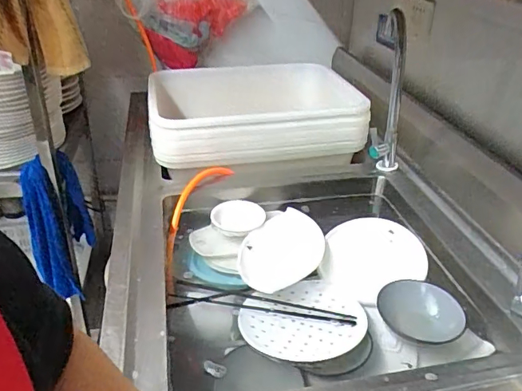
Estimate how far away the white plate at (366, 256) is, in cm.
86.0
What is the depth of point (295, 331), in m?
0.730
